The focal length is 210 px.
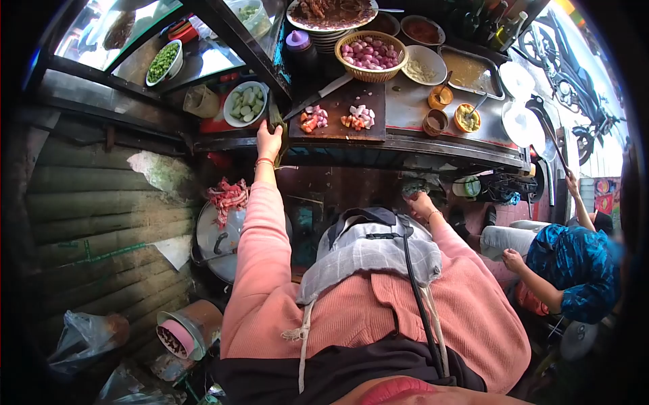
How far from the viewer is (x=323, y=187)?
1.400 m

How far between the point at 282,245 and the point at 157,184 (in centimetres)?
55.4

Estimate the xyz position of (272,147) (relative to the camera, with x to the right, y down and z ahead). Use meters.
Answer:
(-0.116, -0.130, 0.484)

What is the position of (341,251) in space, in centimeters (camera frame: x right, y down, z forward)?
(3.1, 7.4, 29.6)

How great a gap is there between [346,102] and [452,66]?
1.314 feet

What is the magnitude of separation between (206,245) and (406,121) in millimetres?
820

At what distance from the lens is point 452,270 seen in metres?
0.210

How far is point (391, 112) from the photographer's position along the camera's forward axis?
53.8 centimetres

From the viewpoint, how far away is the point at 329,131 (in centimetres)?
52.7

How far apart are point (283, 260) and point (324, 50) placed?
0.571m

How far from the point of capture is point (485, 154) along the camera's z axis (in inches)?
17.94

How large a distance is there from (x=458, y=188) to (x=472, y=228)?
362mm

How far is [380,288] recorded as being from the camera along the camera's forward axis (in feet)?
0.670

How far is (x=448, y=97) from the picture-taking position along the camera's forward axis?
46.5 centimetres

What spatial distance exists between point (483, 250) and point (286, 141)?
1117 mm

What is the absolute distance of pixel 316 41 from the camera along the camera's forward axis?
45.6cm

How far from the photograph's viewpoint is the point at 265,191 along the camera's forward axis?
0.425m

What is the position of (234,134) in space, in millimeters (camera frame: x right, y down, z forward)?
(-304, -235, 661)
